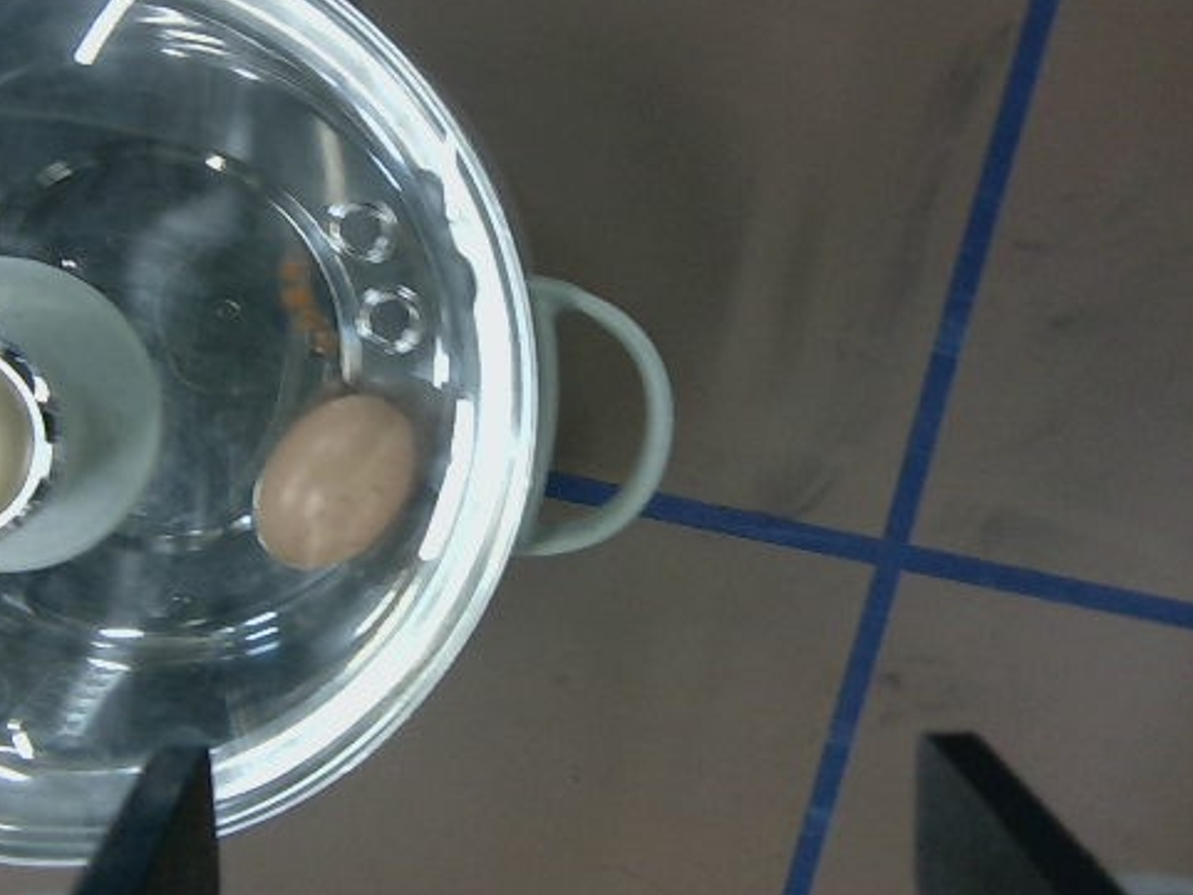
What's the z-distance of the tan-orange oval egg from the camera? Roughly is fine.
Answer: That's 32 cm.
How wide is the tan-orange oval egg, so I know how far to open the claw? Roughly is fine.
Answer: roughly 6 cm
